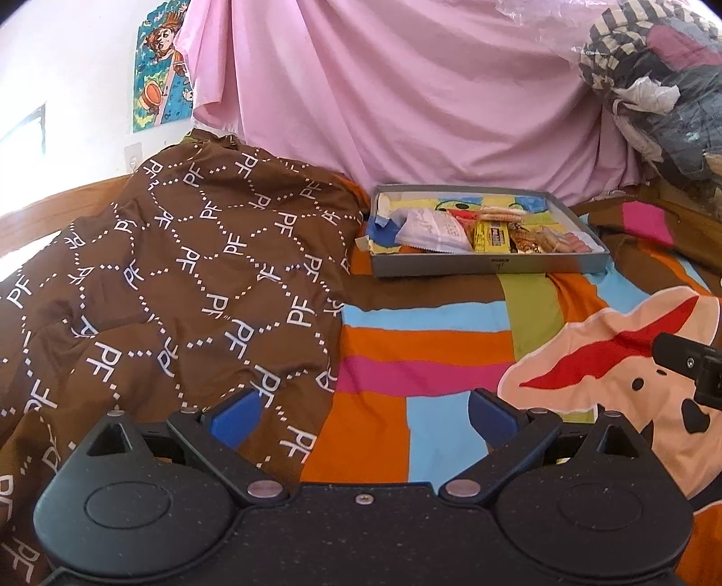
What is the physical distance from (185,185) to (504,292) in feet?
1.483

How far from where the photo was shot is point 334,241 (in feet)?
1.462

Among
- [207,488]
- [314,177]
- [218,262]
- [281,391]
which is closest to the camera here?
[207,488]

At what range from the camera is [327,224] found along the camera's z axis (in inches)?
17.74

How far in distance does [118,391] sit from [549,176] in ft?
2.456

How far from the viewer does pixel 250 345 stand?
1.021ft

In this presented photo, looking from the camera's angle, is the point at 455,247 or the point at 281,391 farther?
the point at 455,247

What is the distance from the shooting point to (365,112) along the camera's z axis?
1.839 feet

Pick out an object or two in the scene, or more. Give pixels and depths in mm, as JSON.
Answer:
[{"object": "yellow bar", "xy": [492, 237], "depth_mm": 440}, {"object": "grey tray", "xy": [487, 266], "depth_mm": 415}, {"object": "striped bedspread", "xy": [419, 343], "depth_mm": 350}, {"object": "pink sheet", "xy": [406, 90], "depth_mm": 543}, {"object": "white packet", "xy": [433, 230], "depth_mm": 419}, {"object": "brown blanket", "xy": [180, 271], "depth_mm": 344}]

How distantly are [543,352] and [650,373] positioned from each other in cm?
13.3

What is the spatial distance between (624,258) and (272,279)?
503 mm

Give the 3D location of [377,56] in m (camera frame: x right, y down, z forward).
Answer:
(0.025, -0.491, 0.515)

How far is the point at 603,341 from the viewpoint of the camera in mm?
329

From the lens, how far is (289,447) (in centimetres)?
22.8

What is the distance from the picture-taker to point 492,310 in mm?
378

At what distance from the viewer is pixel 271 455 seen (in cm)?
22.7

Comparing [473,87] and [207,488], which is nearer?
[207,488]

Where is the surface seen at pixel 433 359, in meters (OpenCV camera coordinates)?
(0.071, 0.050, 0.338)
